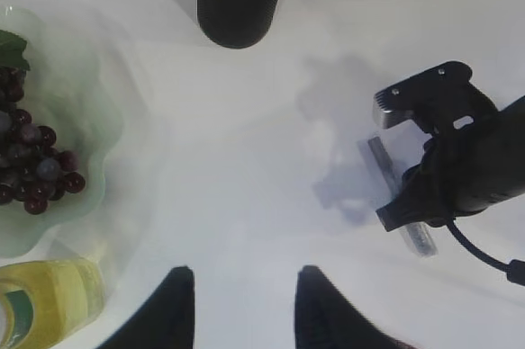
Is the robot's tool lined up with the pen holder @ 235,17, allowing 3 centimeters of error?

No.

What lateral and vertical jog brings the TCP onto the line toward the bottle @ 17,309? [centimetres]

Left by 12.7 centimeters, down by 8.5 centimeters.

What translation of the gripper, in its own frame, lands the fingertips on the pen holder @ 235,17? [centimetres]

Left by 0.6 centimeters, up by 6.6 centimeters, forward by 33.5 centimeters.

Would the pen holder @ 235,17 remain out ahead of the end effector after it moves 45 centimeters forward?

No.

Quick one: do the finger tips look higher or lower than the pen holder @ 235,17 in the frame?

Lower.

